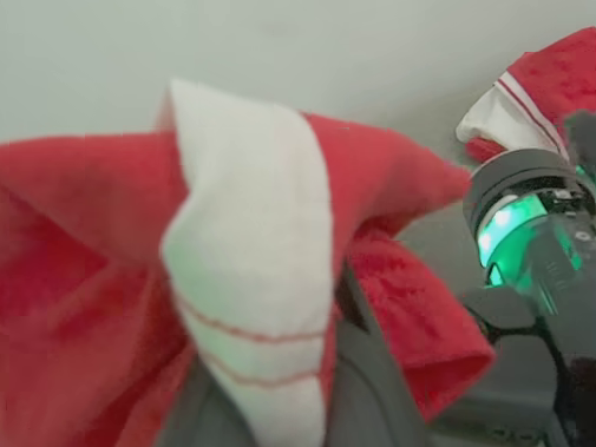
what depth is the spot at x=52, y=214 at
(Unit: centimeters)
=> 9.4cm.
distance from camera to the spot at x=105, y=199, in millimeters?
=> 89mm.
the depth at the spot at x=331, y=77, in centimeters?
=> 77.2cm.
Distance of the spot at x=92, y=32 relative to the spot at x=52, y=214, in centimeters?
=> 51.4cm.
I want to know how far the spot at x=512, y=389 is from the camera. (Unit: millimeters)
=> 146mm.
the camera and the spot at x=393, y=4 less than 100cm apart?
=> Yes.
